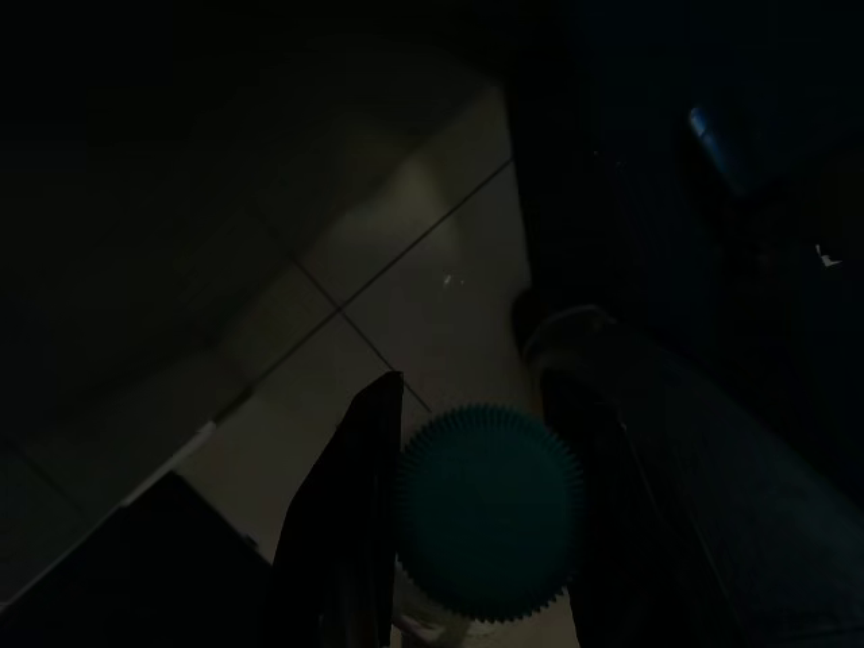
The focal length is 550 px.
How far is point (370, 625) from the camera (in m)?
0.071
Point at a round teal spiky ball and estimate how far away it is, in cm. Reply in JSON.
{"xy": [489, 502], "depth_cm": 7.7}
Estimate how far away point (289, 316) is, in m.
0.639
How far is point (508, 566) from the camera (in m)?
0.081
